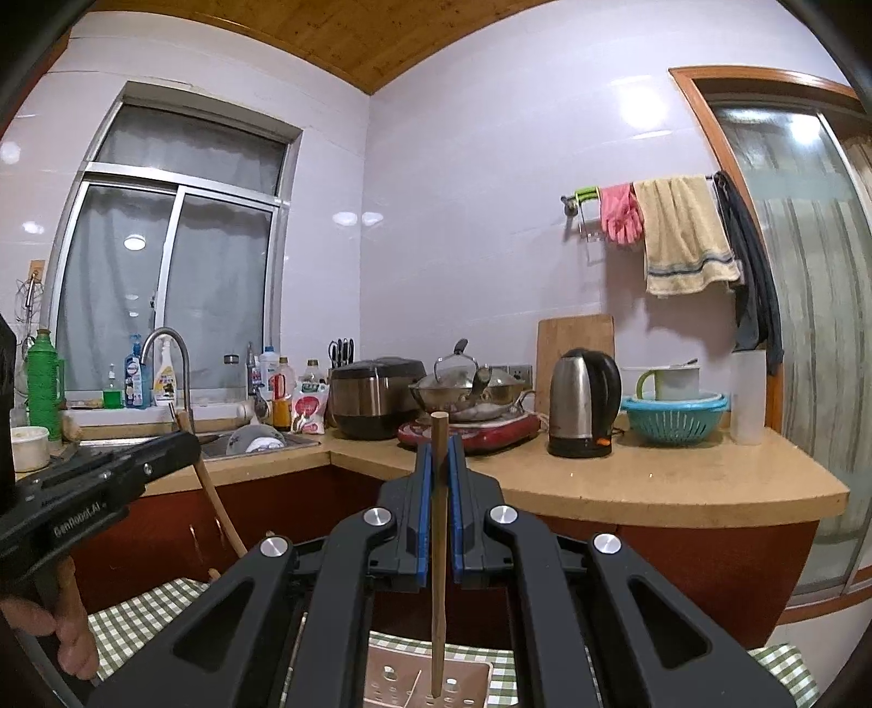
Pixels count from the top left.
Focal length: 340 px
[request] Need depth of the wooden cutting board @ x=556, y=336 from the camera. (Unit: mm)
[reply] 1022
